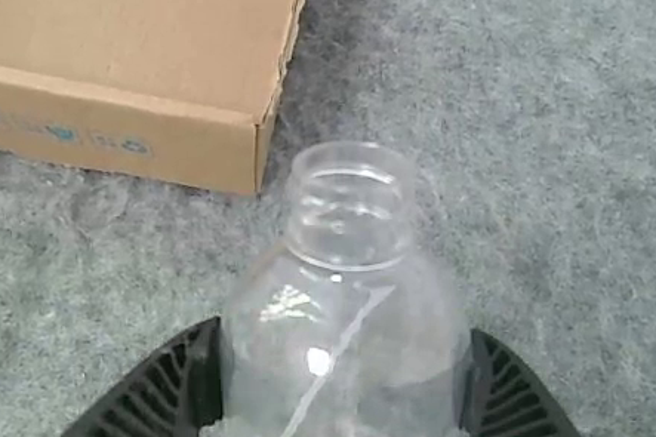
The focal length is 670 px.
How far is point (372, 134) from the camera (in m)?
0.25
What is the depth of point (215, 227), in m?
0.23
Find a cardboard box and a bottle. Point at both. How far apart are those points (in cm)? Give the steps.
Cardboard box: pixel (107, 30), depth ≈ 25.7 cm
Bottle: pixel (344, 366), depth ≈ 12.0 cm
Offset in the image plane ≈ 13.4 cm
Depth offset = 25.7 - 12.0 = 13.7 cm
Total distance = √(offset in the image plane² + depth offset²) = √(13.4² + 13.7²) = 19.2 cm
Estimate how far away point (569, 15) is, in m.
0.28
